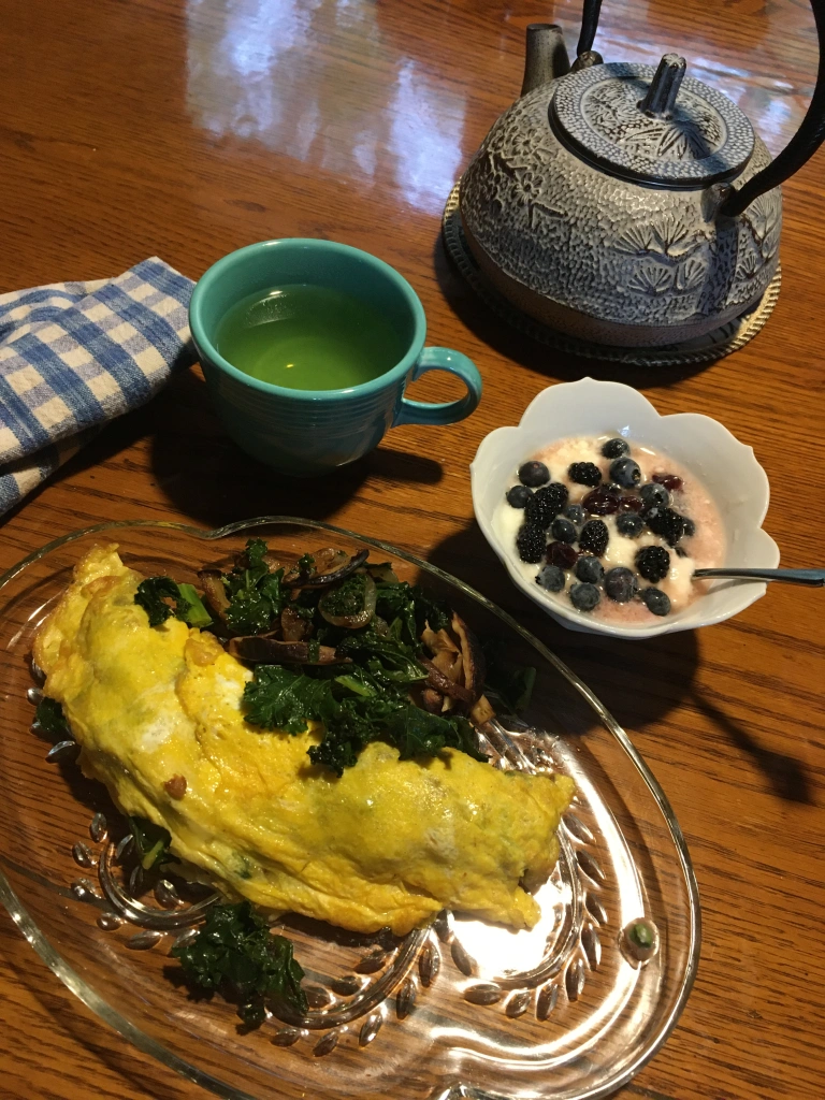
Query: What does the white scalloped bowl at [656, 433] measure across in centimetres?
Result: Maybe 12.0 cm.
Query: Figure out the length of the omelette at [276, 786]. I need it in centimetres.
Result: It measures roughly 18.5 cm.
Query: How wide should I open the fingers to get around the teal ceramic mug at [319, 411] in centimetres?
Result: Looks like 8.8 cm.
Query: how long is the thing, the teapot lid at [652, 122]
I need it in centimetres.
Result: My estimate is 8.3 cm.
Query: Looking at this picture, how long is the round metal trivet at [593, 349] in centimetres?
Result: 14.2 cm end to end.
